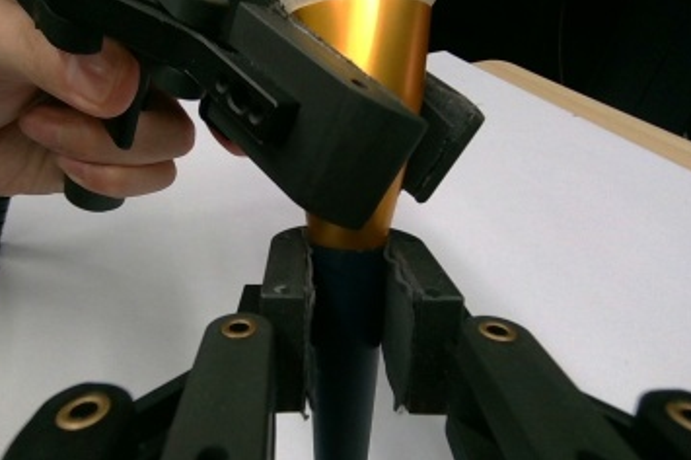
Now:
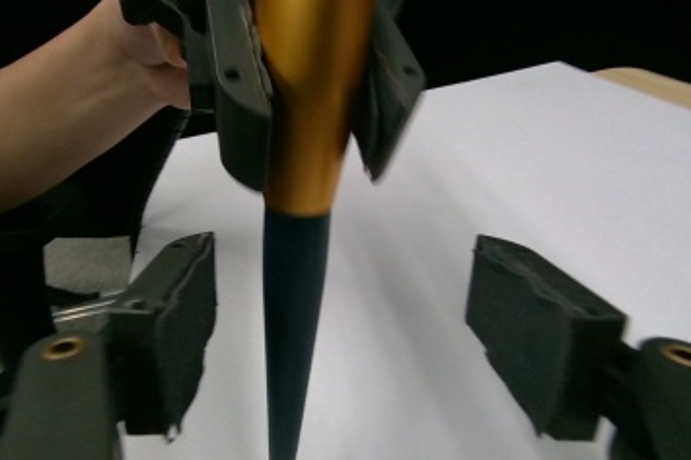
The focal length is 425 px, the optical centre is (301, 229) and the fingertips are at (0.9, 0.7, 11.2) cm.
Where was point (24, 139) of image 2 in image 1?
out of view
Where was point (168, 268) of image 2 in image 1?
[45, 445]
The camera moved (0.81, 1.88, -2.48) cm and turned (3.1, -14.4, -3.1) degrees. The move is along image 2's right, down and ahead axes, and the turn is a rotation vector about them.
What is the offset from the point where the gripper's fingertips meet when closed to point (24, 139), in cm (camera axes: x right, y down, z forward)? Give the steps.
Match in image 1: out of view, so can't triangulate
Depth ≈ 26.7 cm
Right of the camera ≈ -17.6 cm
Down from the camera ≈ -5.7 cm
Offset = (right, down, depth) - fingertips = (-17.6, -5.7, 26.7) - (0.9, 0.7, 11.2) = (-18.5, -6.4, 15.5) cm
Between the fingers? no
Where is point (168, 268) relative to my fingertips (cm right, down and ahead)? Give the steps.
Match in image 1: (45, 445)
Lens distortion: small
Without the rotation = (45, 445) rotated by (-3.1, 14.4, 3.1) degrees = (159, 438)
Shift in y = 438 - 268 = 170 px
Pixels from centre = 438 - 229 = 209 px
Depth = (focal length × move down - pixels from centre × move ahead) / shift = (425 × 1.88 - 209 × (-2.48)) / 170 = (799 - (-518.32)) / 170 = 1317.32 / 170 = 7.7 cm
Right of the camera = (x - centre x) × depth / focal length = (168 - 301) × 7.7 / 425 = -2.4 cm
Down from the camera = (y - centre y) × depth / focal length = (268 - 229) × 7.7 / 425 = 0.7 cm
Offset = (right, down, depth) - fingertips = (-2.4, 0.7, 7.7) - (0.9, 0.7, 11.2) = (-3.3, 0.0, -3.5) cm
Between the fingers? maybe
